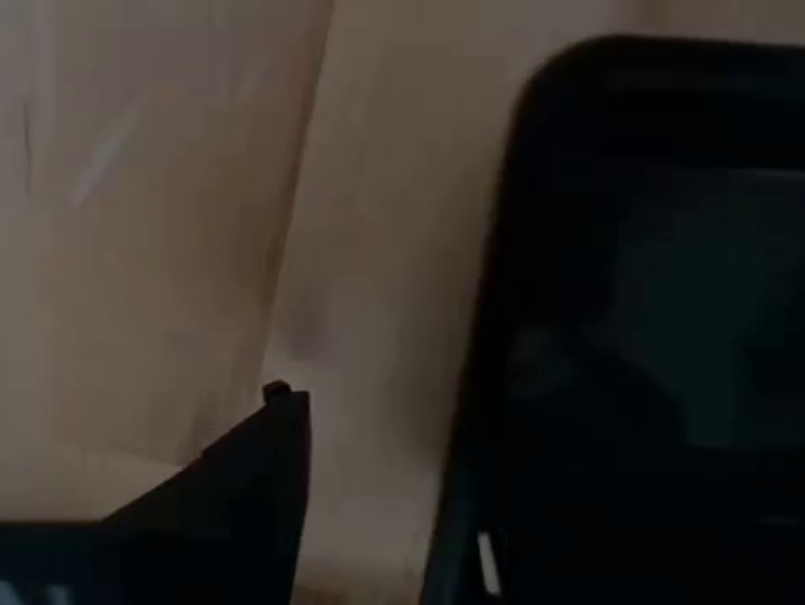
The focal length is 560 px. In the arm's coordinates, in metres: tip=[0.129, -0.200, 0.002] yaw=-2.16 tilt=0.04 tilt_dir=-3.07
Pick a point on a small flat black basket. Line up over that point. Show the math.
Small flat black basket: at (688, 297)
Where the gripper would land: (389, 376)
Error right in the image: about 0.054 m
Error up in the image: about 0.022 m
Image right, in the arm's axes = (cos(yaw), sin(yaw)) = (cos(-2.16), sin(-2.16)) = (-0.556, -0.831)
Image up, in the arm's axes = (-sin(yaw), cos(yaw)) = (0.831, -0.556)
Move = error right * image right + error up * image up = 0.054 * (-0.556, -0.831) + 0.022 * (0.831, -0.556) = (-0.012, -0.057) m
New position = tip + move = (0.129, -0.200) + (-0.012, -0.057) = (0.117, -0.257) m
Length of the move = sqrt((-0.012)^2 + (-0.057)^2) = 0.058 m
Lined up already (within 0.02 m)? 0.058 >= 0.02, so no
